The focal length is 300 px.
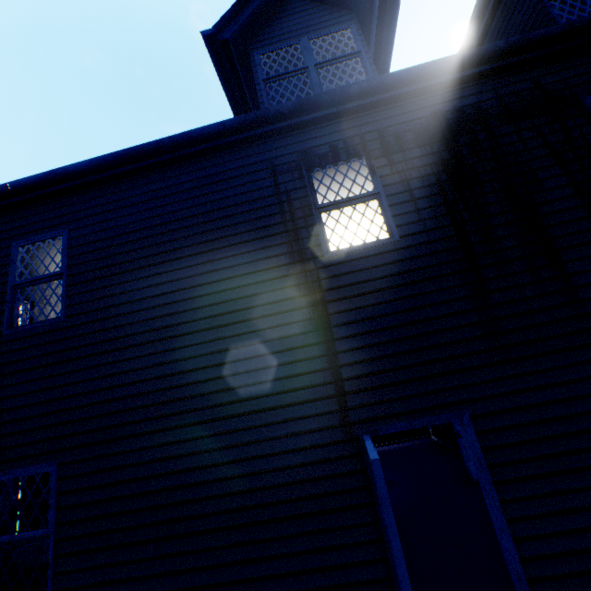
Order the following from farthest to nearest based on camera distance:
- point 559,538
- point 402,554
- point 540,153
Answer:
point 540,153 > point 559,538 > point 402,554

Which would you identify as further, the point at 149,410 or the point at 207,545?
the point at 149,410

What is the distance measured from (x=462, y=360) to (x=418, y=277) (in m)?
1.12

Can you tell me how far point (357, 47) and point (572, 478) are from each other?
7.00 m

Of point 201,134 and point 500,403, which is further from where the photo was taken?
point 201,134

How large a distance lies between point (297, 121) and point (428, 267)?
9.84ft

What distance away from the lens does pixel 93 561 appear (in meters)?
3.46

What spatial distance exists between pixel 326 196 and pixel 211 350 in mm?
4290

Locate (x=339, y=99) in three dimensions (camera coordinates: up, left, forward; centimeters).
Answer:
(289, -65, 436)

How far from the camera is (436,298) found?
3.73 meters

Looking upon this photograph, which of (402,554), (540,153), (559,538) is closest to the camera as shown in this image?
(402,554)

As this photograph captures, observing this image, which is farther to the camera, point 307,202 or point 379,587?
point 307,202

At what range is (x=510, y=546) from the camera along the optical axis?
295cm

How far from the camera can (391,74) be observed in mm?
4258

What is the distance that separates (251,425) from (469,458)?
6.49 m

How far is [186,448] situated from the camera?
144 inches

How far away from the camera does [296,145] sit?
15.4ft

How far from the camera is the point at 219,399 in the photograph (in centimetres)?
377

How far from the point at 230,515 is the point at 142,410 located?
66.5 inches

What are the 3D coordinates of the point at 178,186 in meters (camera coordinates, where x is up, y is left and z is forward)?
(1.78, 1.90, 4.82)

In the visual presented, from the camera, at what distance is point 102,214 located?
4.88 meters

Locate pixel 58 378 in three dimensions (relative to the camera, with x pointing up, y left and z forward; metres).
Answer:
(-1.17, 3.35, 4.18)

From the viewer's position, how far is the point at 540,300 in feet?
11.6
